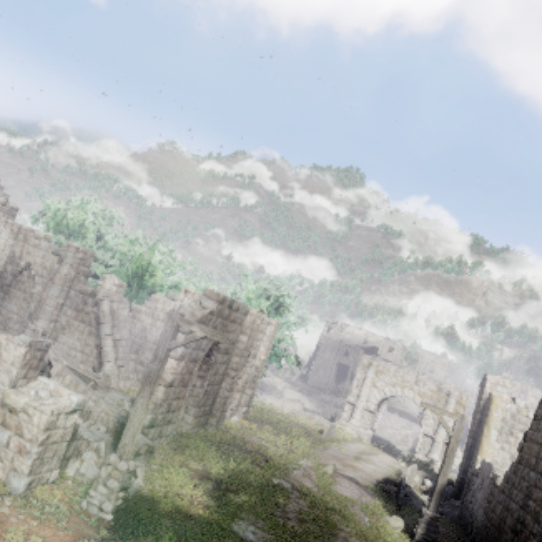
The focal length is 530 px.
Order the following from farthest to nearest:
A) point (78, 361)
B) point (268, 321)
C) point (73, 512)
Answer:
point (268, 321) > point (78, 361) > point (73, 512)

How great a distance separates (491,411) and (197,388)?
56.0 ft

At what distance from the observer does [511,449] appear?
31618 mm

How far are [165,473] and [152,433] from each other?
271 cm

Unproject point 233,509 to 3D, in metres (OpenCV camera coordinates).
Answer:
(-1.23, 6.81, 15.70)

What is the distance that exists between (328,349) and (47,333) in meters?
59.3

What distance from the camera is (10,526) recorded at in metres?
9.56

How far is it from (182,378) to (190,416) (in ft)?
11.6

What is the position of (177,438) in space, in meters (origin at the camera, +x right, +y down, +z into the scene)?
(-3.84, 6.51, 20.86)

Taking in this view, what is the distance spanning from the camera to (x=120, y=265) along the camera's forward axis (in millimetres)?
37847

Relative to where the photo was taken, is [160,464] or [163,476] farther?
[160,464]

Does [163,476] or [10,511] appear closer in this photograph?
[10,511]

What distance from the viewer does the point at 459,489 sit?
31.4 metres

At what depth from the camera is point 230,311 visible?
22466 mm

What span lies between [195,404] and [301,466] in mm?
5724

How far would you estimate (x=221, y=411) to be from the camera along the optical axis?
24.9 m

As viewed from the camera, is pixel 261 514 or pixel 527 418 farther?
pixel 527 418

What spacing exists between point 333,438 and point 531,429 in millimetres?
17620

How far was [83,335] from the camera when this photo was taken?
26.8 meters

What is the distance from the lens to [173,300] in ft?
104

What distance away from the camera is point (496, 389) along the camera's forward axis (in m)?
32.1

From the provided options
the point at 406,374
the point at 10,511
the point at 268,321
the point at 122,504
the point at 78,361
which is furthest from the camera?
the point at 406,374

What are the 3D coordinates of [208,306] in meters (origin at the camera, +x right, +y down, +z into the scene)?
(-2.49, 1.33, 19.96)
